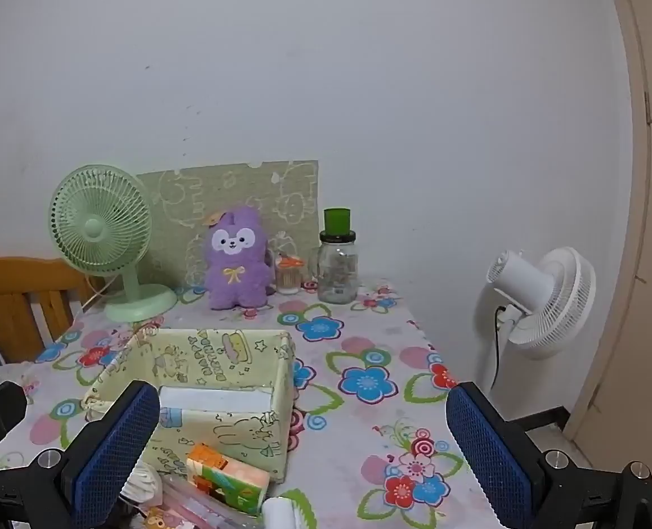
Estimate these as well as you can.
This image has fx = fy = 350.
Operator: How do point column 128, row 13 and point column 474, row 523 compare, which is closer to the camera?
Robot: Point column 474, row 523.
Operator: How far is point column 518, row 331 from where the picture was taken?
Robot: 0.754 m.
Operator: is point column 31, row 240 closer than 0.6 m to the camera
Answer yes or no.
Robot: No.
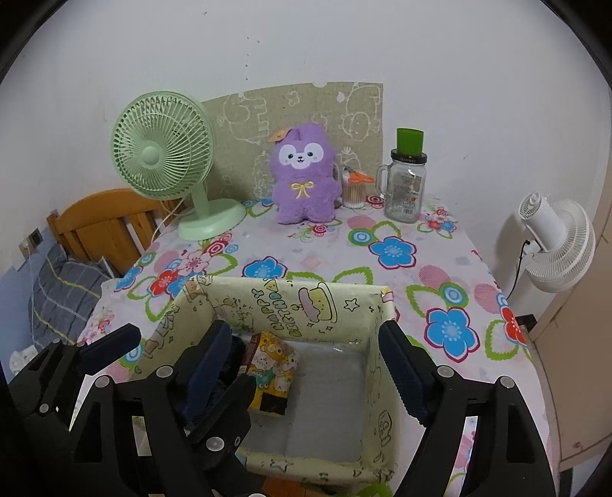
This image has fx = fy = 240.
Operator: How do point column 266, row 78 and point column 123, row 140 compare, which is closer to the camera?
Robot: Point column 123, row 140.
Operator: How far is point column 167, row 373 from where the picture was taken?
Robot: 0.070 m.
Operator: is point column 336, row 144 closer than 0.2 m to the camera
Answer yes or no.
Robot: No.
